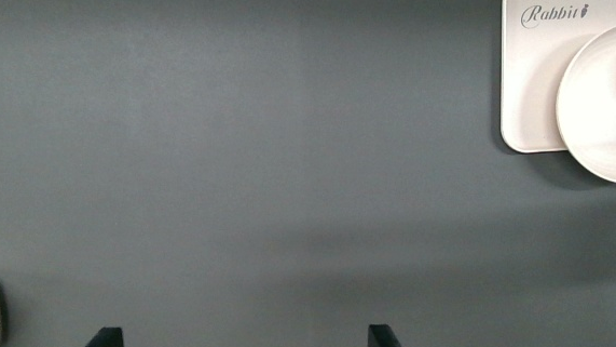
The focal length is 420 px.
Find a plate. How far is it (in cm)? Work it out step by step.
Position in the image: (586, 101)
Opposite edges: (585, 45), (585, 167)
Apparent size = 167 - 45 = 122 px
True size ~ 15.4 cm
Distance = focal length * true size / apparent size = 420 * 15.4 / 122 = 53.0 cm
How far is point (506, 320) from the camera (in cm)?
57.8
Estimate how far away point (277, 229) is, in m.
0.546
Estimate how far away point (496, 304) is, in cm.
57.4
